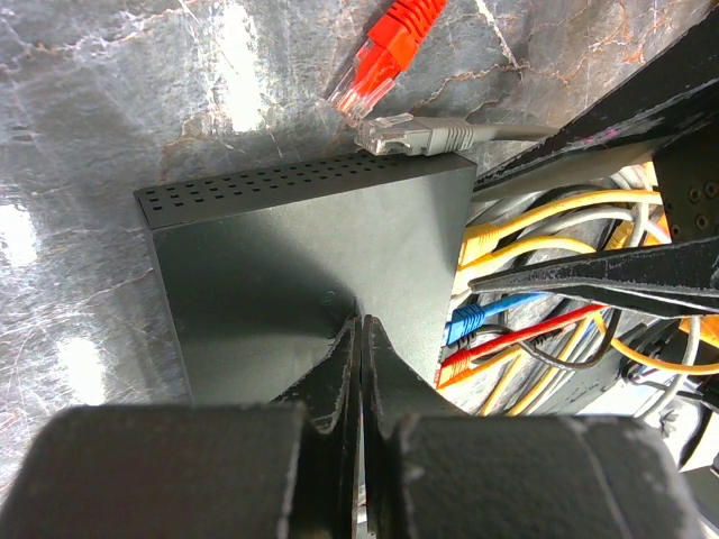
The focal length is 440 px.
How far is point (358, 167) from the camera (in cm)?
13.2
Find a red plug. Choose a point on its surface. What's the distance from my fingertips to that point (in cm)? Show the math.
Where the fingertips would meet: at (361, 326), depth ≈ 14.9 cm
Red plug: at (398, 34), depth ≈ 12.0 cm
Forward = object depth − fingertip depth = 12.0 − 14.9 = -2.9 cm
Right of the fingertips ≈ 1.1 cm
Down from the fingertips ≈ -8.4 cm
Total distance = √(forward² + right² + down²) = √((-2.9)² + 1.1² + (-8.4)²) = 9.0 cm
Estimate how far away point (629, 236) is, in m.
0.275
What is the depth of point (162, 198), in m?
0.110
